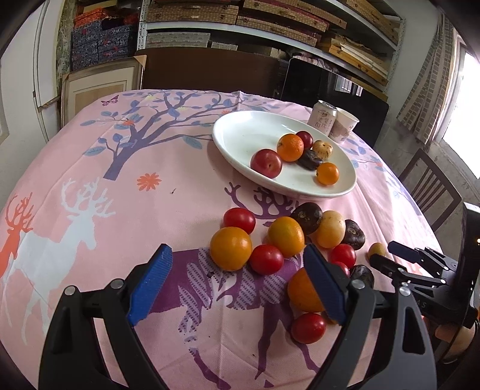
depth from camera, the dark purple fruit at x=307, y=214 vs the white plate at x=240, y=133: closer
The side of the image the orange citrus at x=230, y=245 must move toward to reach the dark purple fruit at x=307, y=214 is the right.
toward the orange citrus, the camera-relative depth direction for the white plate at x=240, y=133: closer
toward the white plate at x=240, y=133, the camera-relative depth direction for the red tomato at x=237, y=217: farther
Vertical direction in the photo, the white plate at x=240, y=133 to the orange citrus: down.
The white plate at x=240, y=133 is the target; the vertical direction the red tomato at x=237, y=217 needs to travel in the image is up.
